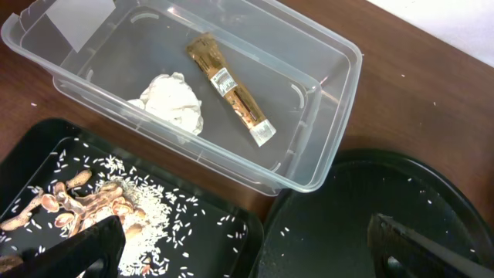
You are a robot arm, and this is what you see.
### For this image, determine the depth of the black rectangular tray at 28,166.
1: 0.580 metres 2: 0.271 metres
2

### Is the black rectangular tray left or right of the gripper, and by how much?
1: right: 0.240 metres 2: left: 0.240 metres
2

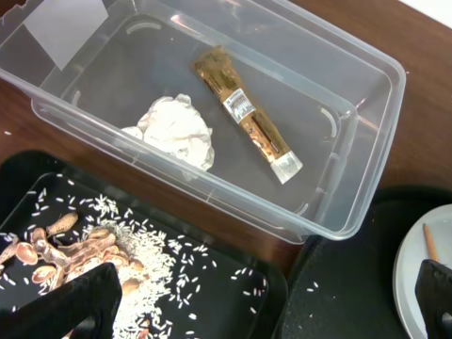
### For this image, determine the depth of the gold-brown wrapper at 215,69.
1: 0.173 metres 2: 0.338 metres
2

### Is the wooden chopstick left or right of the gripper, and by how much?
1: right: 0.179 metres 2: left: 0.179 metres
1

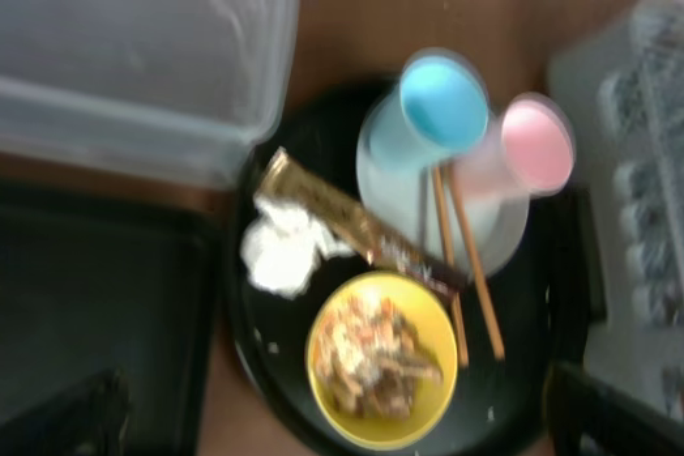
### For this image, determine the depth of the black rectangular tray at 68,288.
1: 0.197 metres 2: 0.290 metres
2

### Is the gold-brown wrapper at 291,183 left or right of the gripper, and by how much?
1: right: 0.039 metres 2: left: 0.039 metres
2

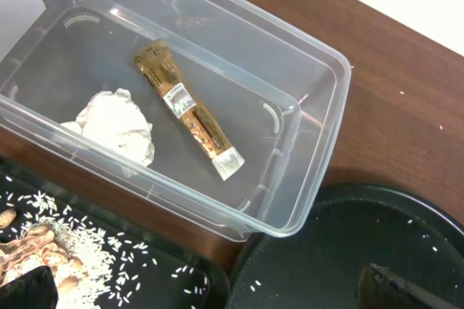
### For this image, determine the depth of the gold-brown wrapper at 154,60.
1: 0.337 metres 2: 0.522 metres
1

### Is the gold-brown wrapper left or right of the gripper, and by how much?
1: left: 0.059 metres 2: right: 0.059 metres
1

